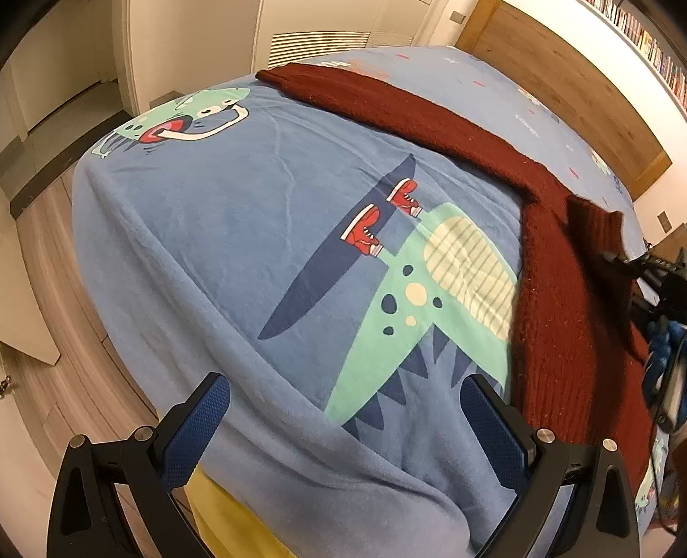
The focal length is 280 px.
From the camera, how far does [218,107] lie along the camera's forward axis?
0.28 meters

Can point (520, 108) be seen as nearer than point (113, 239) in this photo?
No

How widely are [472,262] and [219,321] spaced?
20.7 centimetres

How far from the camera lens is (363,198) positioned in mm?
231

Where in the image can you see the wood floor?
(73, 351)

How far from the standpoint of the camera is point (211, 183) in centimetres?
21.4

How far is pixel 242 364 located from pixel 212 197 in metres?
0.14

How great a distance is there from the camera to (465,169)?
0.29 metres

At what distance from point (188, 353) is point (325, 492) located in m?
0.12

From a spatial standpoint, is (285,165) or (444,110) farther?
(444,110)

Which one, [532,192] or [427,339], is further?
[532,192]

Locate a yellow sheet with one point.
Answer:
(234,530)

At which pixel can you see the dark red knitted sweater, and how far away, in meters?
[561, 306], 0.223 meters

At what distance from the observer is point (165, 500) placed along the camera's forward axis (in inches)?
1.43

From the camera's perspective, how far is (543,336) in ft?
0.66

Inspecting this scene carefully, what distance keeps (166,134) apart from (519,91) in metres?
1.50

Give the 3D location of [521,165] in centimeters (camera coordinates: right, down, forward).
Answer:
(26.7, -17.5, 32.7)

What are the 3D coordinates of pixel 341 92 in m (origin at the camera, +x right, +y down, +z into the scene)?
(-0.002, -0.252, 0.311)

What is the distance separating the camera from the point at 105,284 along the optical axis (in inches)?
6.42

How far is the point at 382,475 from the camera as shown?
5.34 inches

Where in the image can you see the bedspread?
(252, 244)
